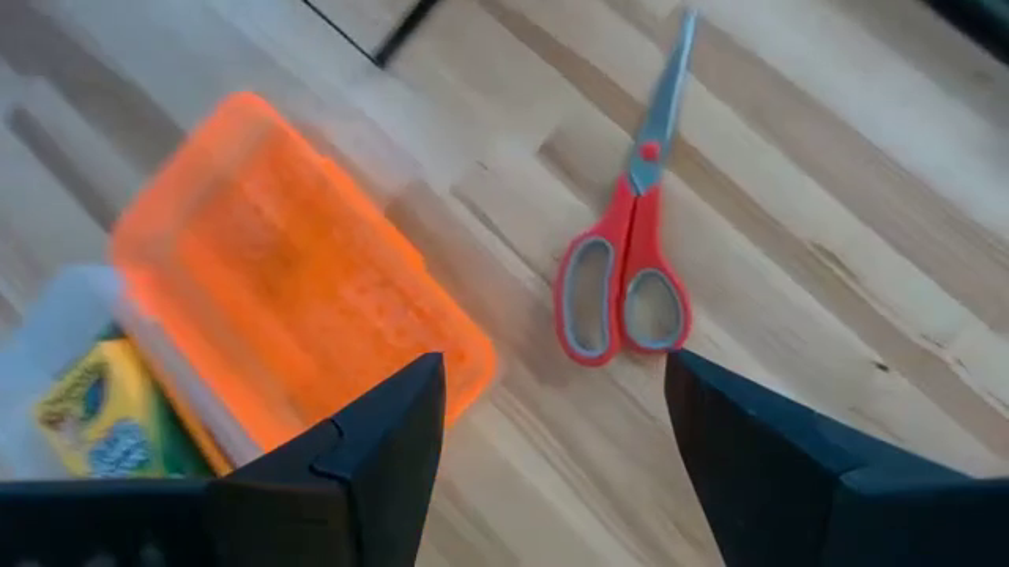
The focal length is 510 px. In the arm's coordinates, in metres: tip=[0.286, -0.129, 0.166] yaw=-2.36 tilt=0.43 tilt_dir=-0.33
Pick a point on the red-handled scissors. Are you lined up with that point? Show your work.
Red-handled scissors: at (625, 238)
Spot straight below the gripper: (599, 328)
Gap right in the image: about 0.014 m
Gap up in the image: about 0.048 m
Image right, in the arm's axes = (cos(yaw), sin(yaw)) = (cos(-2.36), sin(-2.36)) = (-0.710, -0.704)
Image up, in the arm's axes = (-sin(yaw), cos(yaw)) = (0.704, -0.710)
Move = gap right * image right + gap up * image up = 0.014 * (-0.710, -0.704) + 0.048 * (0.704, -0.710) = (0.024, -0.044) m
Target = tip + move = (0.286, -0.129) + (0.024, -0.044) = (0.310, -0.173) m
Length of the move = sqrt(0.024^2 + (-0.044)^2) = 0.050 m
Lined up (within 0.02 m)? 0.050 >= 0.02, so no
